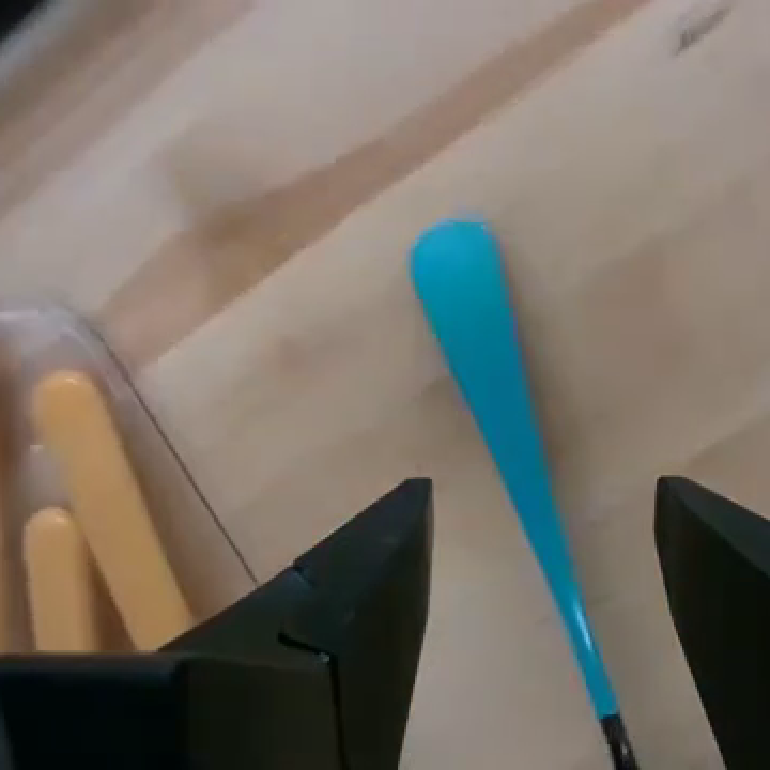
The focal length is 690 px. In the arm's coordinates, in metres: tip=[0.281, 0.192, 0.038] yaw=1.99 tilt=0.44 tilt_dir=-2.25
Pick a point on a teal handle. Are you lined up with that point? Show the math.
Teal handle: pixel (495, 396)
Spot straight below the gripper: (577, 484)
Offset right in the image ≈ -0.017 m
Offset up in the image ≈ 0.020 m
Image right, in the arm's axes = (cos(yaw), sin(yaw)) = (cos(1.99), sin(1.99)) = (-0.407, 0.913)
Image up, in the arm's axes = (-sin(yaw), cos(yaw)) = (-0.913, -0.407)
Move = offset right * image right + offset up * image up = -0.017 * (-0.407, 0.913) + 0.020 * (-0.913, -0.407) = (-0.011, -0.024) m
New position = tip + move = (0.281, 0.192) + (-0.011, -0.024) = (0.270, 0.168) m
Distance to move = sqrt((-0.011)^2 + (-0.024)^2) = 0.026 m
Lined up (within 0.02 m)? 0.026 >= 0.02, so no
